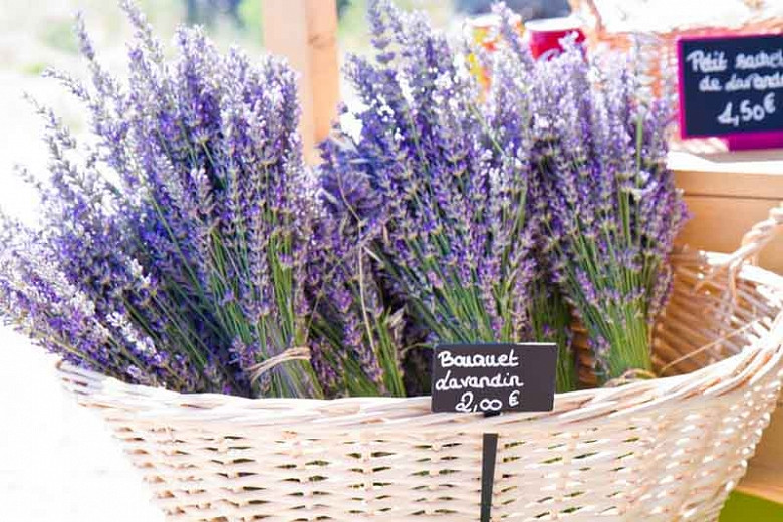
The real-world width of the bundle of lavender at (601, 195) is close to 0.4 feet.
Seen from the camera, the raffia string at (278, 361) lies at a depth of 4.2 feet.
The longest visible dimension of the small chalkboard price tag at (494, 377) is 0.3 feet.
The bundle of lavender at (601, 195) has a depth from the camera of 4.5 feet.
